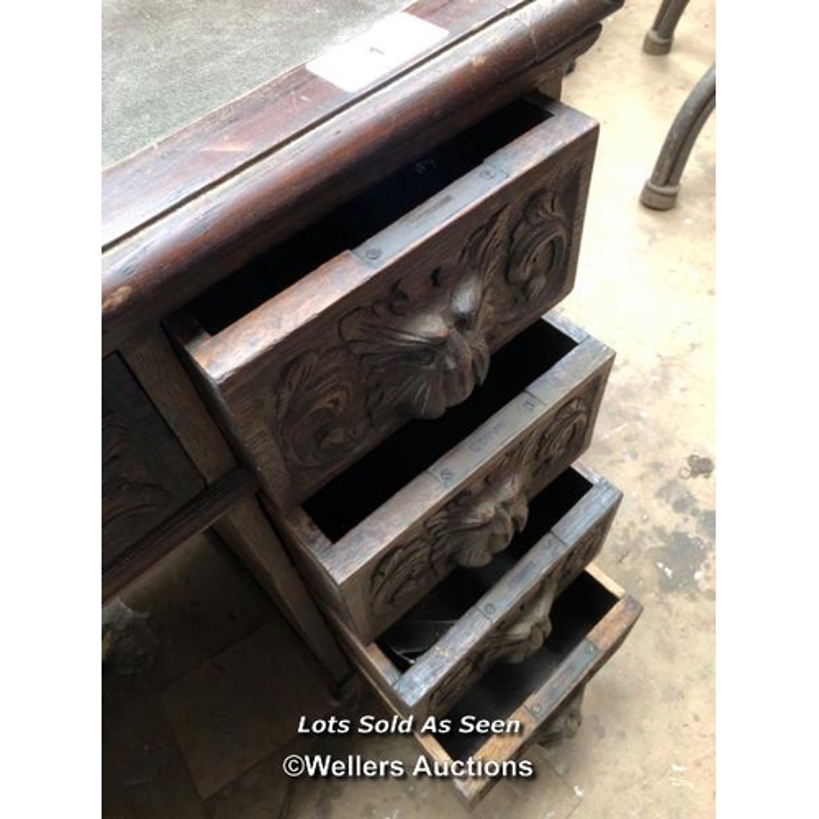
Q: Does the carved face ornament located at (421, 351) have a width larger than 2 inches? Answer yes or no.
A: yes
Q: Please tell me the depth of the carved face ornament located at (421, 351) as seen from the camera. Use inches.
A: 29.3 inches
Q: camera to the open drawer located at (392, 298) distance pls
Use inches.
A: 27.9 inches
